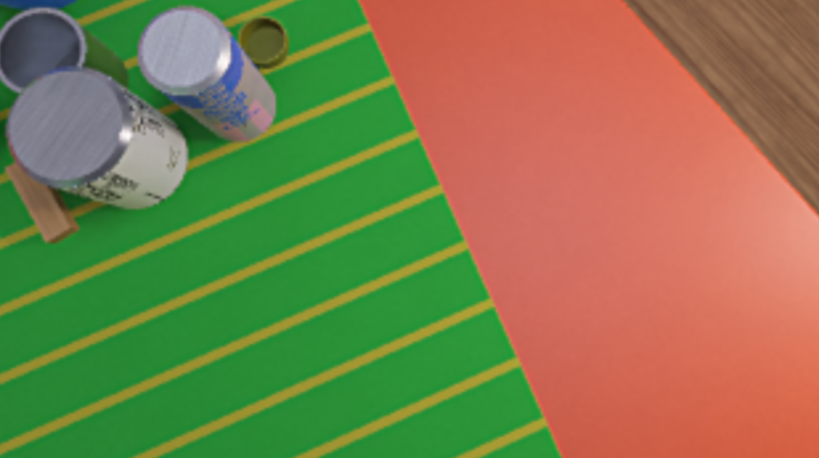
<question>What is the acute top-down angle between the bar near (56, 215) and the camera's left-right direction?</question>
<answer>58 deg</answer>
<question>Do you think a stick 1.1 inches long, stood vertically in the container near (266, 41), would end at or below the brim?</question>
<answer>Nope</answer>
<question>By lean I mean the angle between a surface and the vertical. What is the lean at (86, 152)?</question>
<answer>90 deg</answer>
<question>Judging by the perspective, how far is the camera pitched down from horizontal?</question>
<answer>84 deg</answer>
